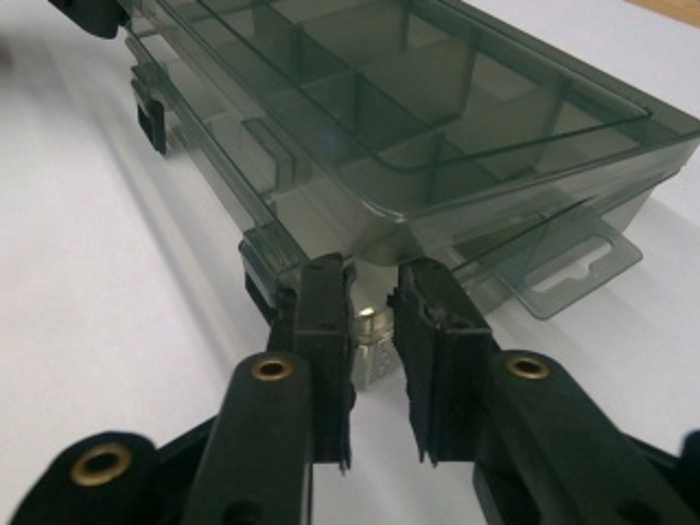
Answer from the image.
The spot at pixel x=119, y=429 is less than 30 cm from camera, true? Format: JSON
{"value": true}
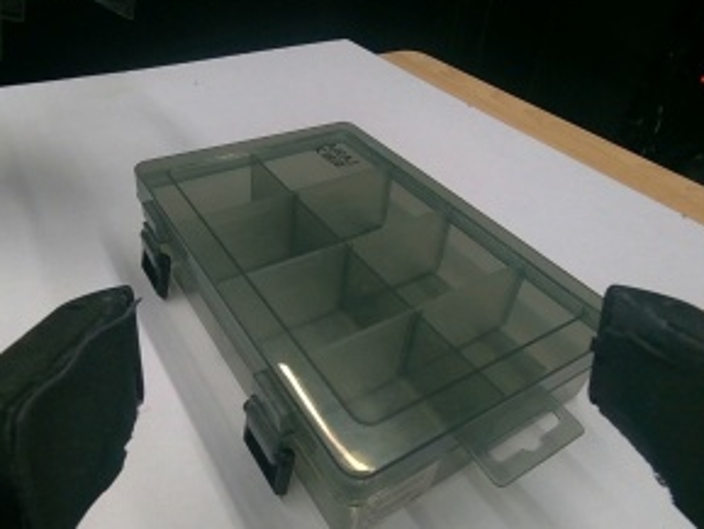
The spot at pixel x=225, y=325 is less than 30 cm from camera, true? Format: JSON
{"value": true}
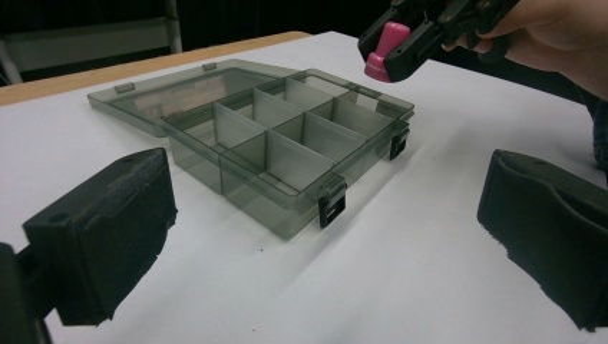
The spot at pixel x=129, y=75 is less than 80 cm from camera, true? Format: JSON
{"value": true}
